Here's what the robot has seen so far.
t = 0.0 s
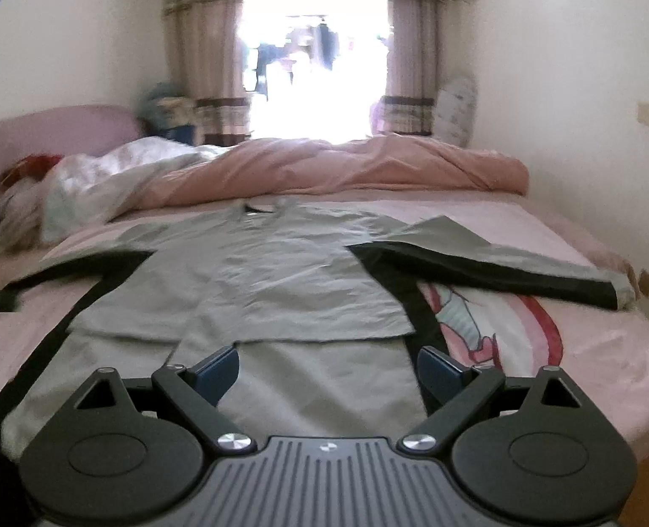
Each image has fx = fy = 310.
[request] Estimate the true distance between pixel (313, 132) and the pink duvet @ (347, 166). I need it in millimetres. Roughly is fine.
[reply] 2363 mm
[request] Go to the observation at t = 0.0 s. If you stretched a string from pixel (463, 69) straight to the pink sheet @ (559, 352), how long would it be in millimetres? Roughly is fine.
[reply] 2800 mm
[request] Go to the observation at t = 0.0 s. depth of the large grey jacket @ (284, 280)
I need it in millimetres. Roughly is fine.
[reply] 440 mm
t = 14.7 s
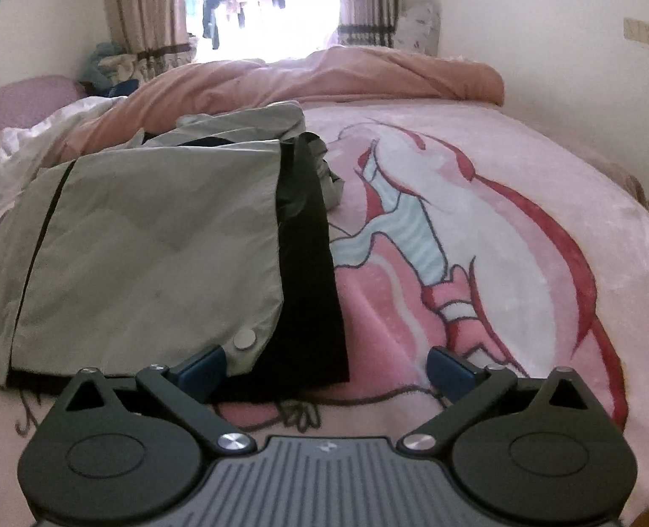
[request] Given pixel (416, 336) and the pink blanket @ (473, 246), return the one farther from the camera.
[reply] the pink blanket @ (473, 246)
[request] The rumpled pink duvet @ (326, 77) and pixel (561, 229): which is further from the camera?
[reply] the rumpled pink duvet @ (326, 77)
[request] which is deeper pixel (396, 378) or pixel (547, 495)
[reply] pixel (396, 378)
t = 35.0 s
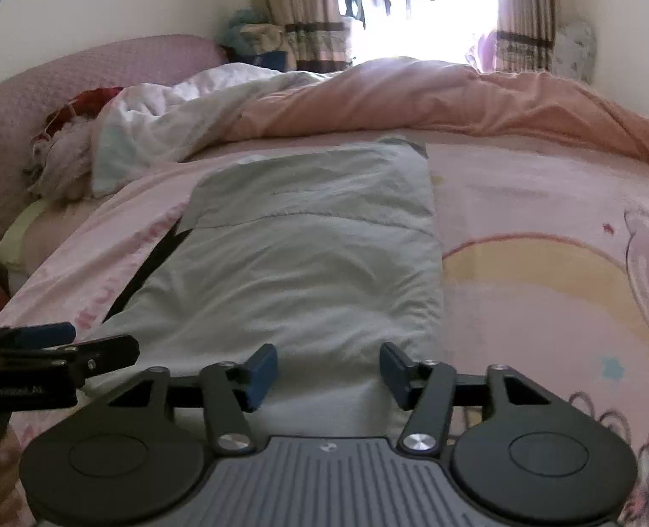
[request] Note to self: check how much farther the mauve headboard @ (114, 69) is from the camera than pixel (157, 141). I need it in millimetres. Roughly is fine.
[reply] 322 mm
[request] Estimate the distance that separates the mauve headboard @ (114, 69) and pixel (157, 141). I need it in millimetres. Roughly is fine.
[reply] 846 mm
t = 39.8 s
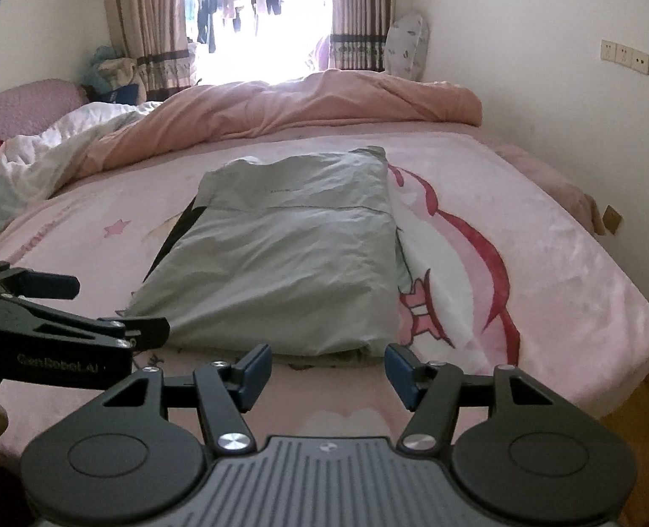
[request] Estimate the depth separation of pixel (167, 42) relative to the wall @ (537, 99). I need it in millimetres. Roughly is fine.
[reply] 684 mm
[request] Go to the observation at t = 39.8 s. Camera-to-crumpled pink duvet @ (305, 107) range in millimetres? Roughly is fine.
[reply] 850 mm
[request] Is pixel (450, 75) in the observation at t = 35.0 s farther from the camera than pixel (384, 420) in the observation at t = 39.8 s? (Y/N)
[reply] Y
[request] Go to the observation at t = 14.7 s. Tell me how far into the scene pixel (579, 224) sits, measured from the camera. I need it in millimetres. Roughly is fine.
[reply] 224 mm
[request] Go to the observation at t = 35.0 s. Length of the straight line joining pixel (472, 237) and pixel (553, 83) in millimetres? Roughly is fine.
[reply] 762 mm
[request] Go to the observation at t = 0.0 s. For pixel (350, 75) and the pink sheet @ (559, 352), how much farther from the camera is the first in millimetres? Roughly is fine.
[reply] 2539 mm
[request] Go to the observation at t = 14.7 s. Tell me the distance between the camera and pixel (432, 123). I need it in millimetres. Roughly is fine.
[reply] 460 mm
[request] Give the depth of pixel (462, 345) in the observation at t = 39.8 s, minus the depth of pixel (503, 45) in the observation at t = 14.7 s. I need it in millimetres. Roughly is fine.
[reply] -916 mm
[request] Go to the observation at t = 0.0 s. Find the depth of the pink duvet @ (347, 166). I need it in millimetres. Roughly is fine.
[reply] 954 mm
